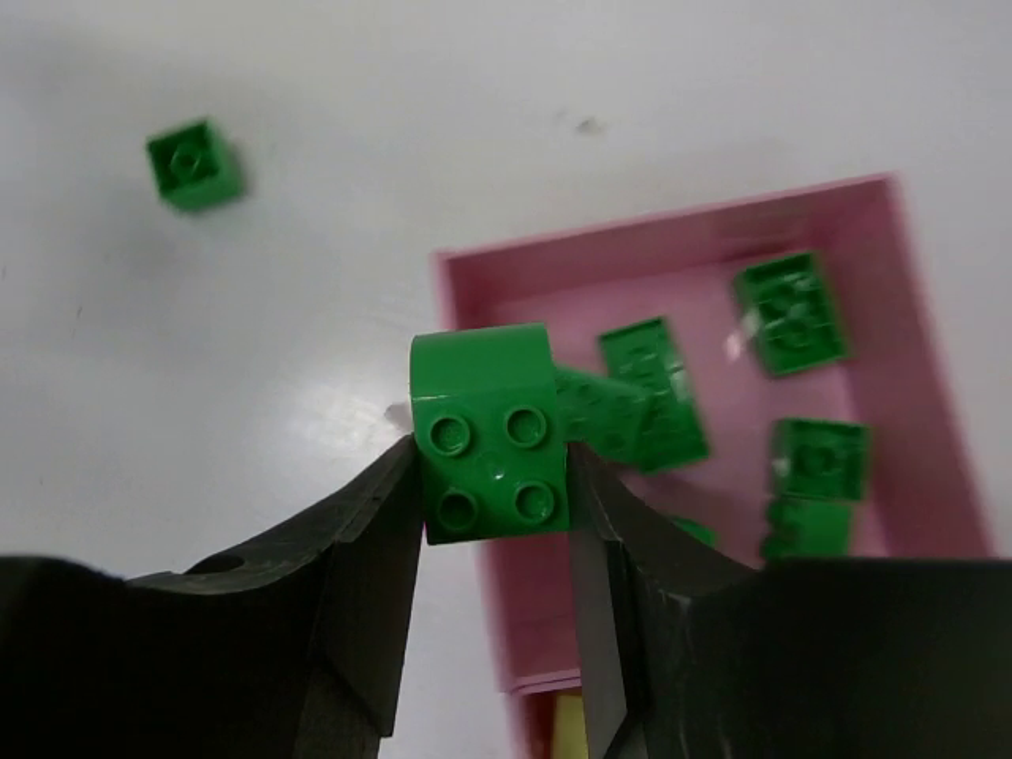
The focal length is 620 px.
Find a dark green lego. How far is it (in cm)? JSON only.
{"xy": [490, 438], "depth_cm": 13.2}
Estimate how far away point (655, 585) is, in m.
0.065
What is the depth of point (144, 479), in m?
0.284
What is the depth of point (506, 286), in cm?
25.9
